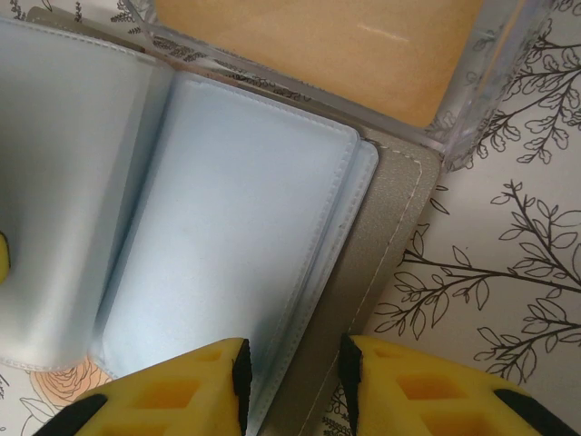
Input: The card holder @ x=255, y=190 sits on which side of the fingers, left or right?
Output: left
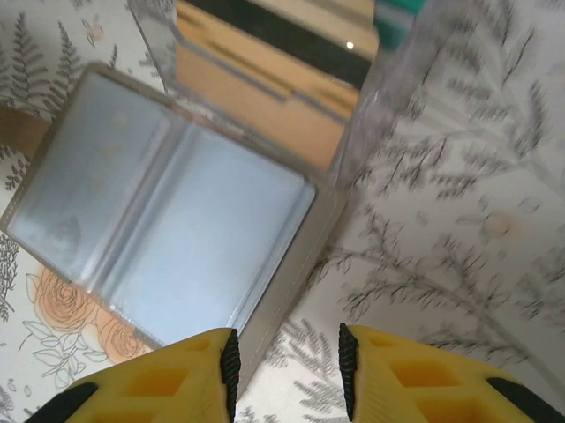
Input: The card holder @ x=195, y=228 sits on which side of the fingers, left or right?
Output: left
